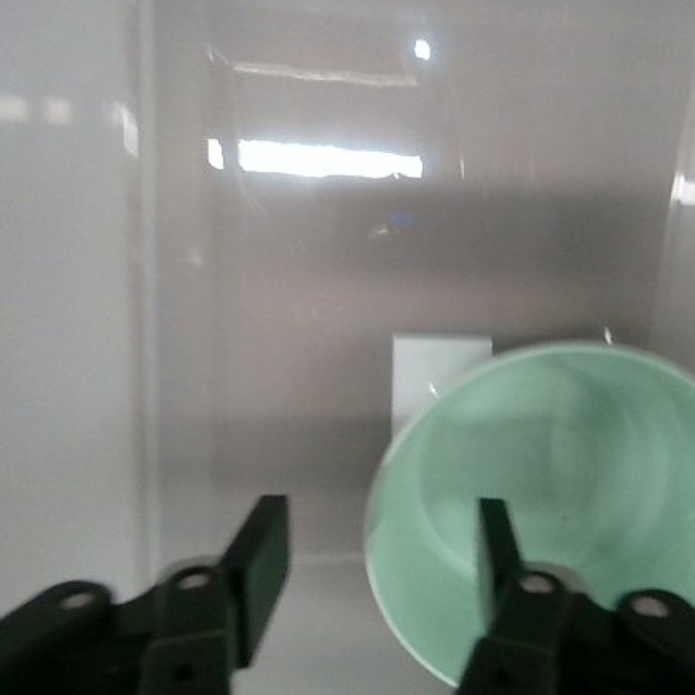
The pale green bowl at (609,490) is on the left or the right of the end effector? Right
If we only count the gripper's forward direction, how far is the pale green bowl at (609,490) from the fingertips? Approx. 7.0 cm
